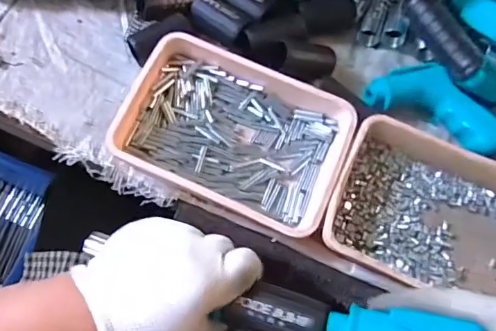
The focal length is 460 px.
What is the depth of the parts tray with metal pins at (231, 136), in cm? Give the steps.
Endpoints: (129, 91), (337, 179)
Actual size ~ 21.1 cm
Apparent size = sqrt((337 - 129)**2 + (179 - 91)**2) = 226 px
Depth = focal length * actual size / apparent size = 460 * 21.1 / 226 = 42.9 cm
